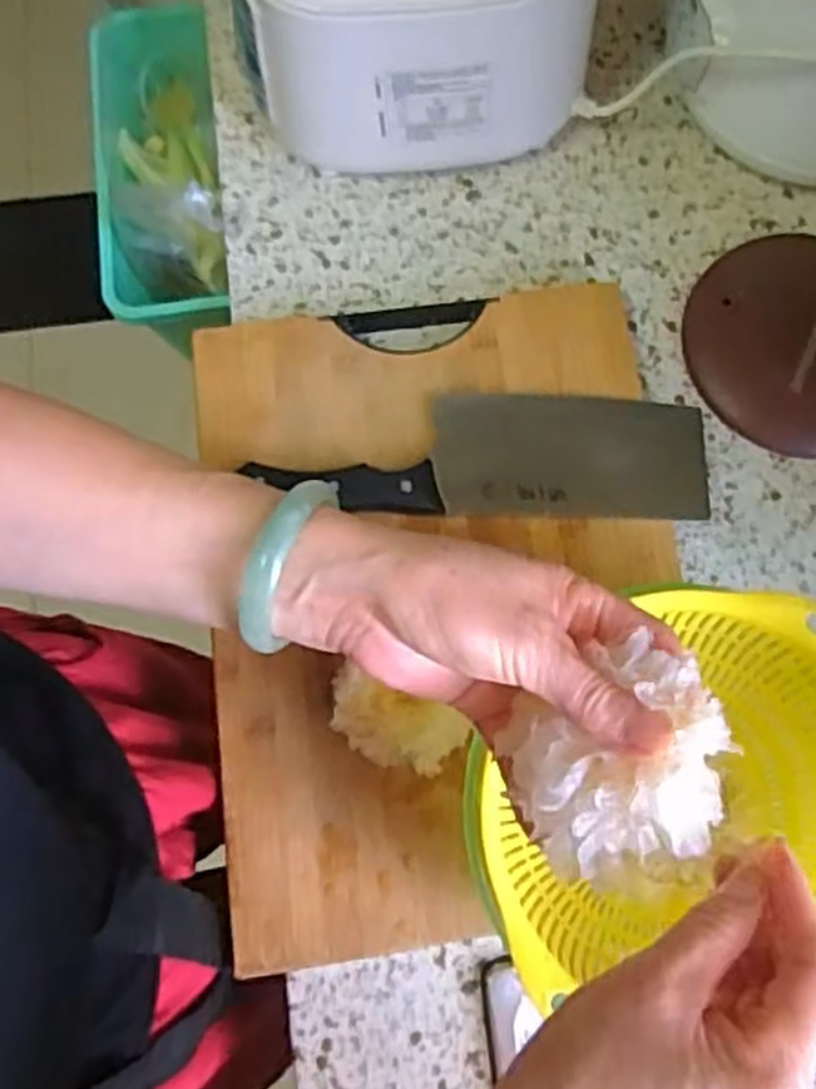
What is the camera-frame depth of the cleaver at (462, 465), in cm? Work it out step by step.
Edge pixels: (239, 471), (709, 479)
Physical span across the view ≈ 30.0 cm
Apparent span = √((709 − 239)² + (479 − 471)²) = 470 px
Focal length ≈ 910 px
Distance from the camera = focal length × physical span / apparent span = 910 × 30.0 / 470 = 58.1 cm
